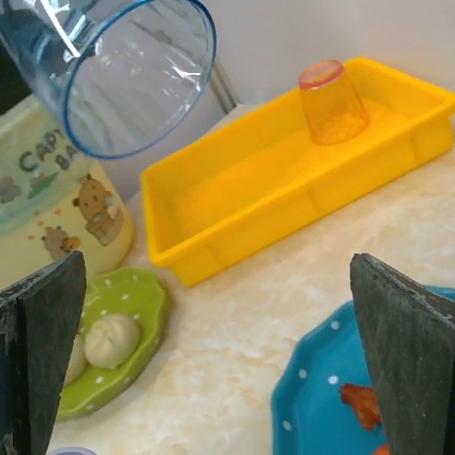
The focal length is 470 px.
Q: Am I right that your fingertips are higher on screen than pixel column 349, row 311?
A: Yes.
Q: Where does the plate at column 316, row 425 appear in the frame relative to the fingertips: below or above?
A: In the frame, the plate at column 316, row 425 is below the fingertips.
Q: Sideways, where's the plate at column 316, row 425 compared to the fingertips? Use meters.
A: For the plate at column 316, row 425: 0.065 meters to the right.
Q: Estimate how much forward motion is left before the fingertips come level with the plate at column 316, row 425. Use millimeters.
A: Around 9 millimeters to go.
